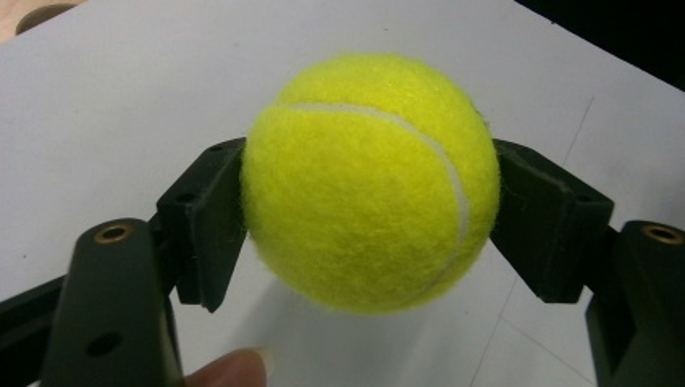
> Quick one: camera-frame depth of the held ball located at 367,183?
Close to 7.8 cm.
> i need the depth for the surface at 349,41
Maybe 23.9 cm.
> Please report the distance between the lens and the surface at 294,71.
Maybe 21.8 cm.
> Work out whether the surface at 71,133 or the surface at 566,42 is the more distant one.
The surface at 566,42 sits farther back.
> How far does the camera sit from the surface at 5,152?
16.8 cm or so.
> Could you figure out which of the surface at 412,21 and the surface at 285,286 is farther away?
That's the surface at 412,21.
